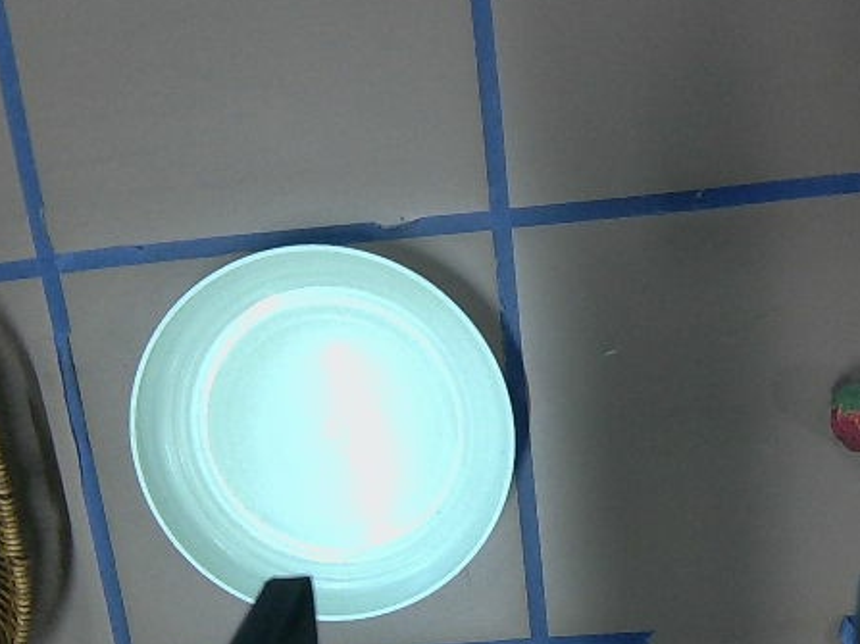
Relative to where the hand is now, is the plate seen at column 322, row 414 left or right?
left
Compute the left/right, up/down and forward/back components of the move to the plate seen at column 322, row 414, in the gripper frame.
12.1 cm to the left, then 4.2 cm down, then 30.5 cm forward
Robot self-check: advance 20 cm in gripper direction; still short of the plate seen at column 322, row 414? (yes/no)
Yes
